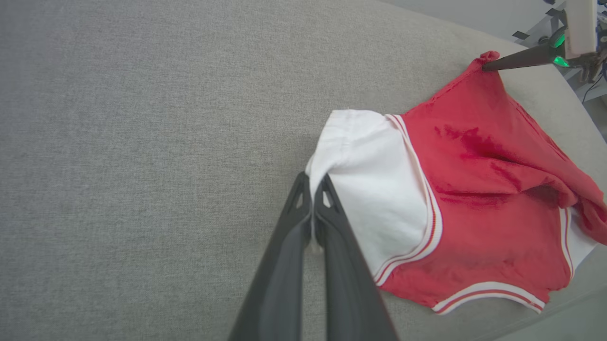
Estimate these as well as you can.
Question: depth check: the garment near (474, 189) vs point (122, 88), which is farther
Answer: The garment near (474, 189).

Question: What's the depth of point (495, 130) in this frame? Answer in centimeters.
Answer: Approx. 27.5 centimeters.

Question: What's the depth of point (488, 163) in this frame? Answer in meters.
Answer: Approx. 0.255 meters.

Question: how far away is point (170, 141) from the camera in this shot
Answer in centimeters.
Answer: Approx. 18.7 centimeters.

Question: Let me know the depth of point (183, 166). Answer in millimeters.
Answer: Approx. 183 millimeters.

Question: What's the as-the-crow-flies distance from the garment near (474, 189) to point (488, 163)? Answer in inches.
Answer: Approx. 1.7 inches.

